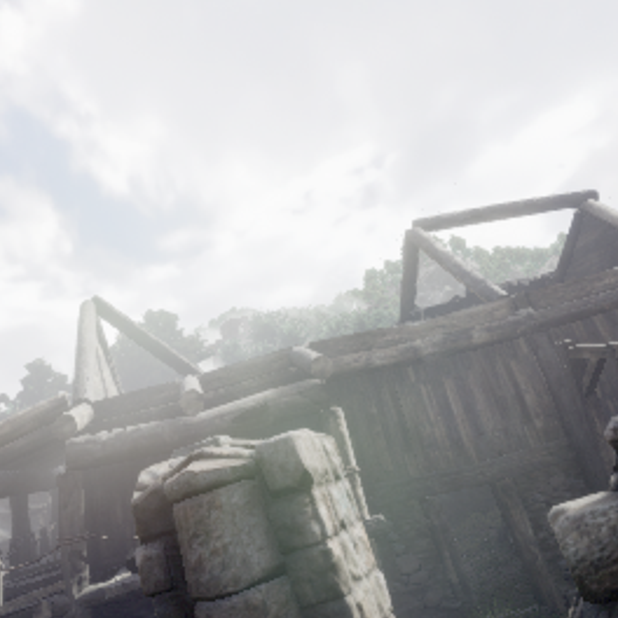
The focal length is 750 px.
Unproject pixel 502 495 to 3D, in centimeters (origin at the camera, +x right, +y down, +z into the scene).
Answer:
(350, 341, 1532)

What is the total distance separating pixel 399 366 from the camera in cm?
1569

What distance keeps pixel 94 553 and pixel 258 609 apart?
1044 centimetres

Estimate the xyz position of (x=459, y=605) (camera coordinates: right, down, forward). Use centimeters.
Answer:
(256, 522, 1470)

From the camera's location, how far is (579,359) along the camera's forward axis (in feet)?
43.8

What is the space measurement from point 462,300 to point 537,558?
9.95 metres

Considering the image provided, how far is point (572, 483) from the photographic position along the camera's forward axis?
15.5 meters

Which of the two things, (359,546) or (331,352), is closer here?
(359,546)

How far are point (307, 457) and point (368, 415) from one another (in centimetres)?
1022

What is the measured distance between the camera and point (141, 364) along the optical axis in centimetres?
5957

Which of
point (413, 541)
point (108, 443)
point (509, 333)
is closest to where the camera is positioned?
point (108, 443)

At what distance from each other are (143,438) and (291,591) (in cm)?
805

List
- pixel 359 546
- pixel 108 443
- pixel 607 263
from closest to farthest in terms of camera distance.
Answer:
1. pixel 359 546
2. pixel 108 443
3. pixel 607 263

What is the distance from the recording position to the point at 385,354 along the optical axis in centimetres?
1561

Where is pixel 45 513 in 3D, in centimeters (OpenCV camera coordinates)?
(-1272, 967, 3560)

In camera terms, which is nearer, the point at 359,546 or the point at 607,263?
the point at 359,546

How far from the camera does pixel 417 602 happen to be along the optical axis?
14.7m

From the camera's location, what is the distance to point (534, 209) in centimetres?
2164

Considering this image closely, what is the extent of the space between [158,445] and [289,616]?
808 centimetres

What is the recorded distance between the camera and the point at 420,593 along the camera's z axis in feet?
48.3

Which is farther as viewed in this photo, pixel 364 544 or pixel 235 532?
pixel 364 544

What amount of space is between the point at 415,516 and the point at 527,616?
2357 mm

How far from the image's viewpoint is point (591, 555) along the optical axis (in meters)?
4.90
